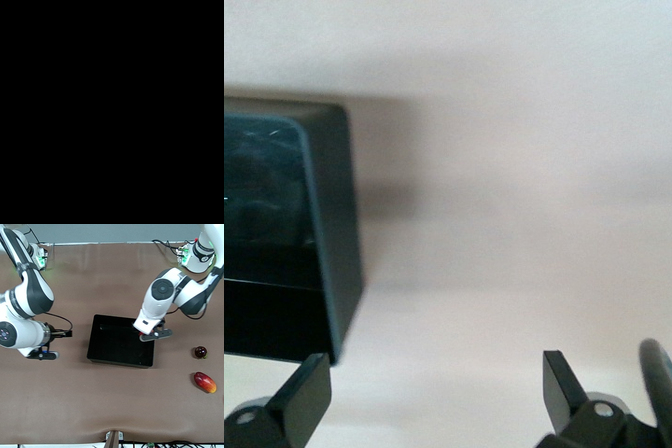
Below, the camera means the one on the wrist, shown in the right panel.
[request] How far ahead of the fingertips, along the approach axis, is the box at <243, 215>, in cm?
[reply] 21.1 cm
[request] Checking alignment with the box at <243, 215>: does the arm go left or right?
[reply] left
